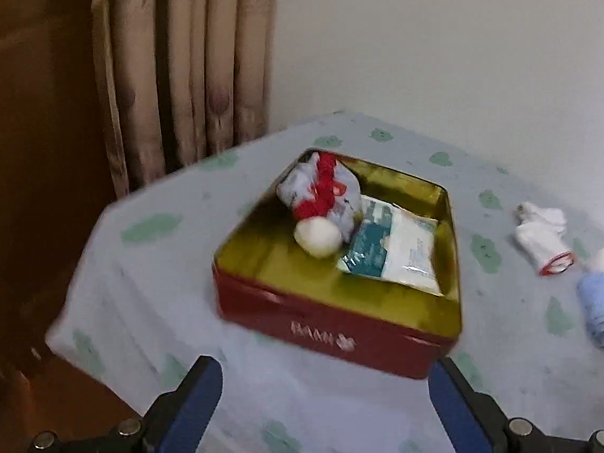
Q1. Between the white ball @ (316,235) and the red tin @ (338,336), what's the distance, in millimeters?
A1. 101mm or so.

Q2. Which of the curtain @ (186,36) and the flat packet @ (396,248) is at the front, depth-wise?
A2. The flat packet is closer.

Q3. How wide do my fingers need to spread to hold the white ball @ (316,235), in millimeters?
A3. roughly 43mm

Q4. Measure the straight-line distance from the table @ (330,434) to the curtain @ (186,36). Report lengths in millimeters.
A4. roughly 731mm

